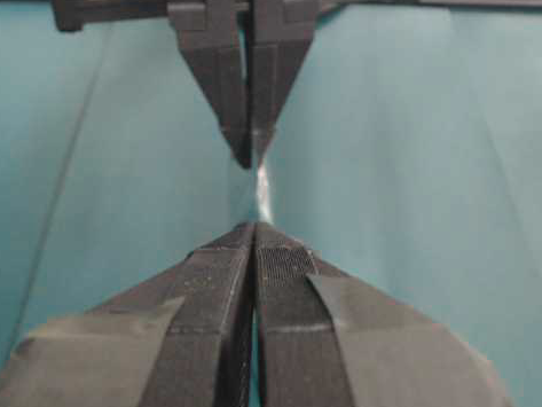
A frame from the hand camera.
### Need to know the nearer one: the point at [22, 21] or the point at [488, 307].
point at [488, 307]

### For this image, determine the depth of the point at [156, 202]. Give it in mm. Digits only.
475

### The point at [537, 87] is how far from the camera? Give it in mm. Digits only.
587

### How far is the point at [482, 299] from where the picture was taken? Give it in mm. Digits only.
420

